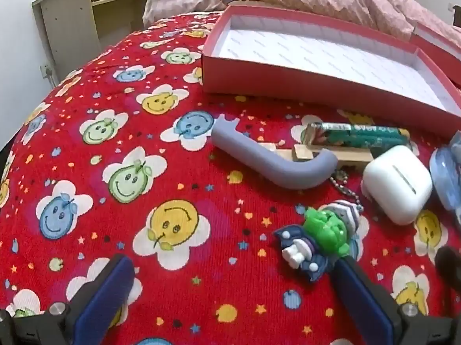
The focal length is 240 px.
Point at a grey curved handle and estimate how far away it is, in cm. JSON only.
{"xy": [286, 174], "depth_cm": 12.2}
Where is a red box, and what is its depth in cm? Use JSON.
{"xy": [343, 57], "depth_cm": 23.3}
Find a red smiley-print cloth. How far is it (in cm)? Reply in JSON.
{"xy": [114, 166], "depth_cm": 14.2}
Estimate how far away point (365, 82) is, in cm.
20.3
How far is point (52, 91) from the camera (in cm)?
21.8
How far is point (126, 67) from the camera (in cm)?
21.1
